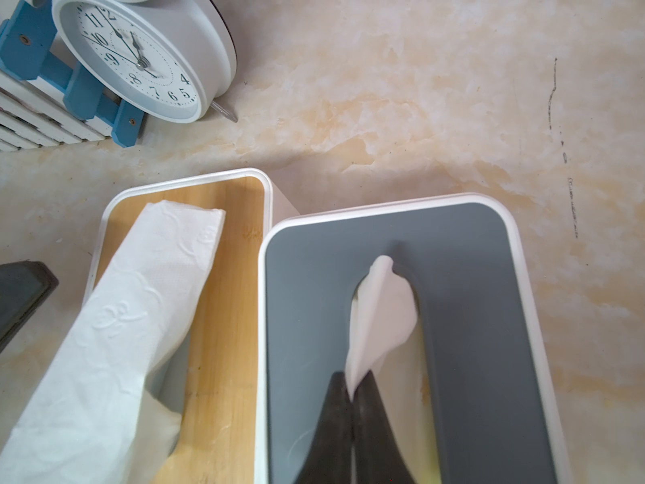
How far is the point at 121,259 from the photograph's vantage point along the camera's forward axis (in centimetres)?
13.2

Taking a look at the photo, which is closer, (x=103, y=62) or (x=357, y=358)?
(x=357, y=358)

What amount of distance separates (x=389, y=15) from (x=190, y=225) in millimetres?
275

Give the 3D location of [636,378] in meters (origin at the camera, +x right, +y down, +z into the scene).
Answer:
(0.182, 0.074, 0.141)

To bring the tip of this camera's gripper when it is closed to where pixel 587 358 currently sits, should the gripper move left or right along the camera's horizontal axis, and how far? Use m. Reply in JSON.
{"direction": "right", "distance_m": 0.151}

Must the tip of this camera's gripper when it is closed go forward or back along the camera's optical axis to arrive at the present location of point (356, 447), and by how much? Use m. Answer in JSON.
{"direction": "back", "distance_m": 0.031}

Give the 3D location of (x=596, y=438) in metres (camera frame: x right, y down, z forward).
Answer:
(0.155, 0.104, 0.139)

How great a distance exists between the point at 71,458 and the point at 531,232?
0.839 feet

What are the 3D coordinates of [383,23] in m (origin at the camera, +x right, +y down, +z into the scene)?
(0.062, -0.204, 0.264)

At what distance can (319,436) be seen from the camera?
0.067 m

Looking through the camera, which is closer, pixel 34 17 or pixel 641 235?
pixel 641 235

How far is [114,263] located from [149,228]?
20 mm

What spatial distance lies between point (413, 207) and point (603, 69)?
0.232 metres

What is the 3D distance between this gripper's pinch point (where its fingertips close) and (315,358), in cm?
2.5

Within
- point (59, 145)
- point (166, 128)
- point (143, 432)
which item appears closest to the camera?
point (143, 432)

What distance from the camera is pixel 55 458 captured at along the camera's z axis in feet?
0.339

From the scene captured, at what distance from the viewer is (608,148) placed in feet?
0.582

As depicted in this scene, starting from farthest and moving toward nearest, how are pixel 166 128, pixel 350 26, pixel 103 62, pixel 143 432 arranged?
pixel 166 128, pixel 350 26, pixel 103 62, pixel 143 432

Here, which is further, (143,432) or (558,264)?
(558,264)

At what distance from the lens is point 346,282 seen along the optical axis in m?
0.119

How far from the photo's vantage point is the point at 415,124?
224mm

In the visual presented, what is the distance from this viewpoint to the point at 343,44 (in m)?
0.270

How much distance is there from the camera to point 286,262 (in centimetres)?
13.0

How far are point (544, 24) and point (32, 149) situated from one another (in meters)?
0.545

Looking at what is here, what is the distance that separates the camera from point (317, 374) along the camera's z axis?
115 mm

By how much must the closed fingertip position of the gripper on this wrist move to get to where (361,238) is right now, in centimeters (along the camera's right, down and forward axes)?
(0.8, -5.1, 2.5)

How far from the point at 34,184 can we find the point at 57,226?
0.231ft
